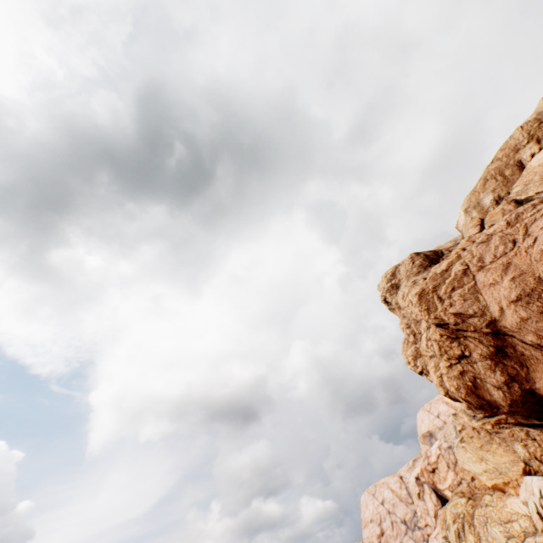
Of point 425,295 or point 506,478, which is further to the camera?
point 506,478

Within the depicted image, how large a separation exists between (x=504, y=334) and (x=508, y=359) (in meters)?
1.82

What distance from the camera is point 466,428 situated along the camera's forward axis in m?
62.5

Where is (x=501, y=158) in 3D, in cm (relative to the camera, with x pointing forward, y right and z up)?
(2881, 2436, 1202)

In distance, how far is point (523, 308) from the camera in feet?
58.4

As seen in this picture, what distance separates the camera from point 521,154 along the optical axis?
27141 mm

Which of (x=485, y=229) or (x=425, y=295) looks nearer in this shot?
(x=425, y=295)

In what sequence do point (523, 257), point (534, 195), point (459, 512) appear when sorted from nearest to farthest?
point (523, 257)
point (534, 195)
point (459, 512)

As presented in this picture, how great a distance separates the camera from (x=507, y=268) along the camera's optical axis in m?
19.0

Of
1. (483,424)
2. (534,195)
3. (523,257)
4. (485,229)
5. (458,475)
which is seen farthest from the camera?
(458,475)

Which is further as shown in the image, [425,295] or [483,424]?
[483,424]

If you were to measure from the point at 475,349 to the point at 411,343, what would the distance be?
28.1 feet

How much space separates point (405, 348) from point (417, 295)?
8658mm

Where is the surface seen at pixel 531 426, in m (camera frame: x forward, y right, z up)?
(49.88, 47.77, -28.44)

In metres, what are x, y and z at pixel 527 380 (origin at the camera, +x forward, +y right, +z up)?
(18.81, 17.72, -7.55)

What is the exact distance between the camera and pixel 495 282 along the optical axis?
19.3 metres

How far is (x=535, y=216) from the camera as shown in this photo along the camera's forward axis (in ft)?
61.2

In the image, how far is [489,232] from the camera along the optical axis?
2153 cm

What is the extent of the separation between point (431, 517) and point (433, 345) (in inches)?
3581

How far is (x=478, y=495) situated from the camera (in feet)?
210

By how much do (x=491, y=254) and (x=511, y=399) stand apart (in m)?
10.7

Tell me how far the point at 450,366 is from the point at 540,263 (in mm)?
10172

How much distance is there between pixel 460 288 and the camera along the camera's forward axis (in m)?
21.9
